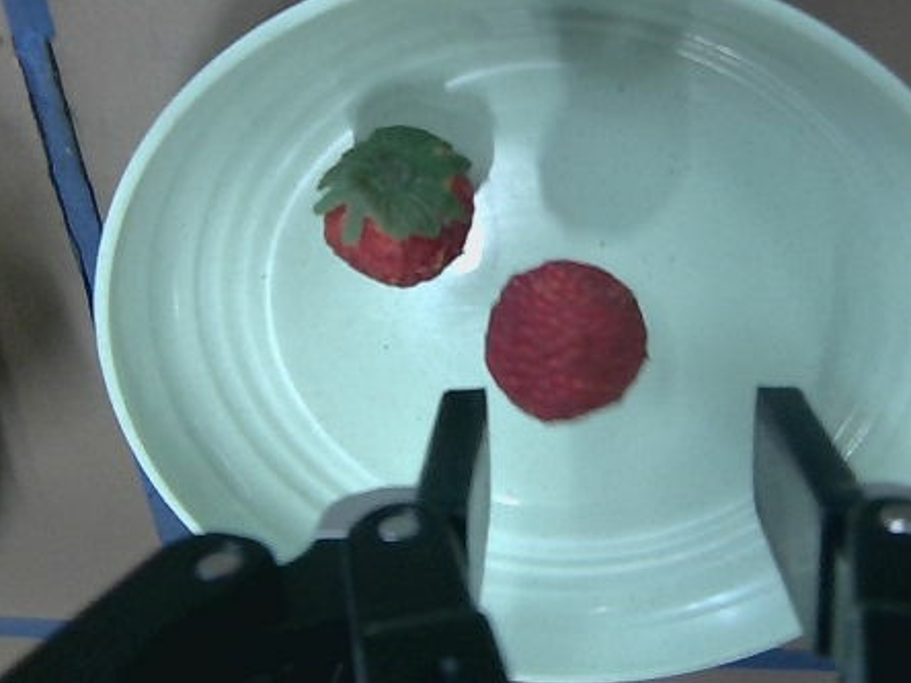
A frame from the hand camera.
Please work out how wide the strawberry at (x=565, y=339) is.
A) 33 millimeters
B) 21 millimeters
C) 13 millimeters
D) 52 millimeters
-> A) 33 millimeters
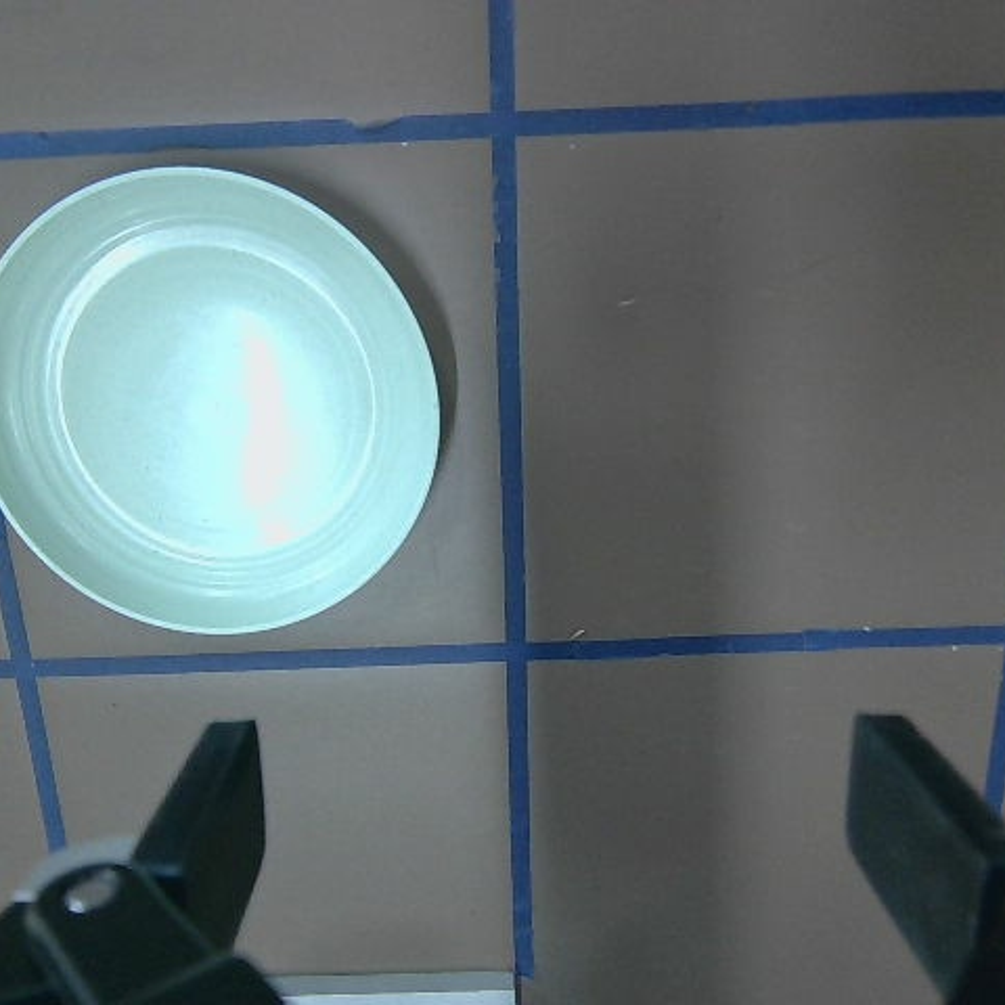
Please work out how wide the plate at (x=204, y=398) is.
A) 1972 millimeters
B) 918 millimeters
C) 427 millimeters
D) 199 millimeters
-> D) 199 millimeters
